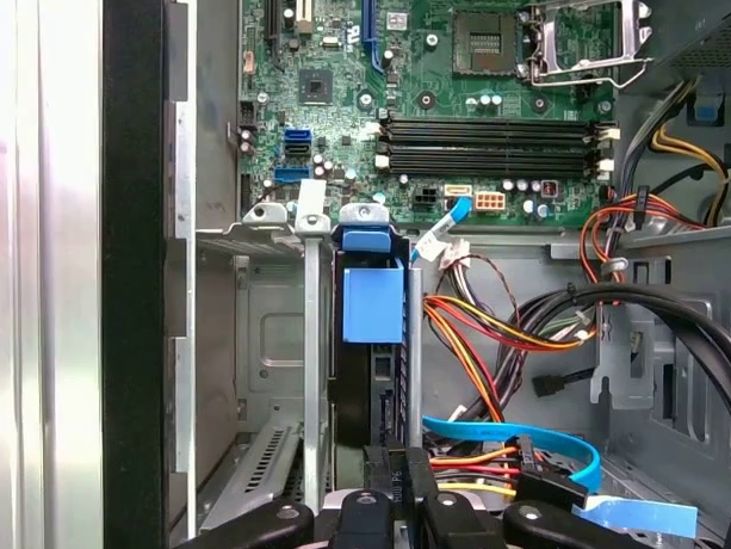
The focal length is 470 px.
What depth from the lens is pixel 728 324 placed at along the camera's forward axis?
0.213 metres

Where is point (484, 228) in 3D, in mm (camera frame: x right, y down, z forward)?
(80, -31, 316)

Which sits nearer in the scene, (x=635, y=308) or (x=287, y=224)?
(x=287, y=224)

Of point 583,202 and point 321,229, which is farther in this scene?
point 583,202

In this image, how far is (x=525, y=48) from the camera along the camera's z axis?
31.0 centimetres

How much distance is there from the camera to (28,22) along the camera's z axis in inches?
12.59

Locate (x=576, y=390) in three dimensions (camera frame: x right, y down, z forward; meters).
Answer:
(0.147, 0.081, 0.324)

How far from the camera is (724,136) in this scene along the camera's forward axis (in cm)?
32.3

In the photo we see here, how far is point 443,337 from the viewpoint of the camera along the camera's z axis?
10.32 inches

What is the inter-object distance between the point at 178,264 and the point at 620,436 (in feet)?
0.951

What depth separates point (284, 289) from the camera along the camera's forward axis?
318mm

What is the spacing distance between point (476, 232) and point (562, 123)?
8.8cm

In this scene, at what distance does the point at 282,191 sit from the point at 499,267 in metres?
0.153

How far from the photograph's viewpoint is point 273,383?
31.7cm

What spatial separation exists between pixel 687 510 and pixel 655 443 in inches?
6.85

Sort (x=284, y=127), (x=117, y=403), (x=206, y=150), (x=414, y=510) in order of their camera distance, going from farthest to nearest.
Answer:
(x=284, y=127) > (x=206, y=150) > (x=117, y=403) > (x=414, y=510)

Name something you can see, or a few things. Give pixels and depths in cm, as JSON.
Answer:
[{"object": "disk", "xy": [373, 350], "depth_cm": 17.0}]

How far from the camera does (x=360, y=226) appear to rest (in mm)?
166
